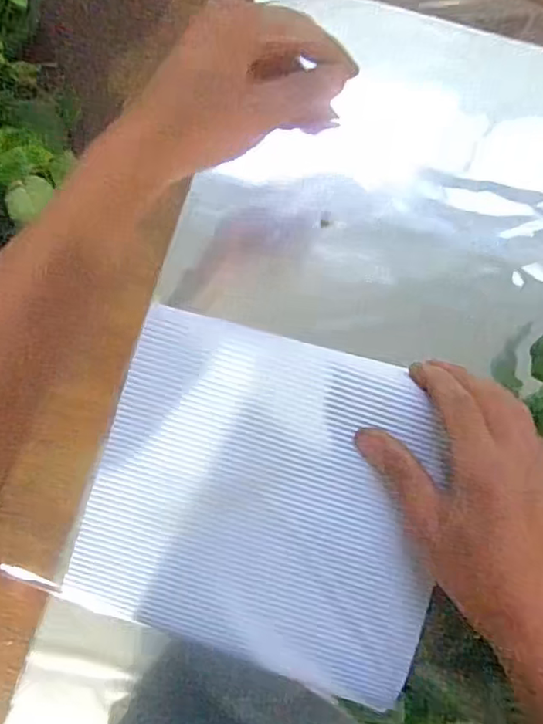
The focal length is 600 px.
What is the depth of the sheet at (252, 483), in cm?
35.2
